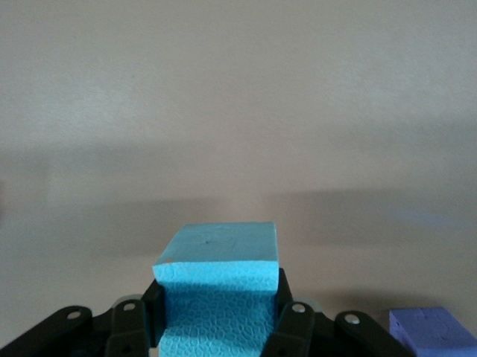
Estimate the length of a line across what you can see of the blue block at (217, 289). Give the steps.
True span ≈ 5.1 cm
Endpoints: (165, 289), (276, 289)
Span in the image = 276 − 165 = 111 px
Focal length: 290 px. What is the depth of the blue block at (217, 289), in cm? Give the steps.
Distance = focal length × true span ÷ span in the image = 290 × 5.1 ÷ 111 = 13.3 cm
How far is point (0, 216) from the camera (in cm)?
34.2
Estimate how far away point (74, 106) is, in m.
0.308
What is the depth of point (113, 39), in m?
0.291
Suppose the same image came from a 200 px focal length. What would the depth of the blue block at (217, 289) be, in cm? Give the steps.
Distance = focal length × true span ÷ span in the image = 200 × 5.1 ÷ 111 = 9.2 cm
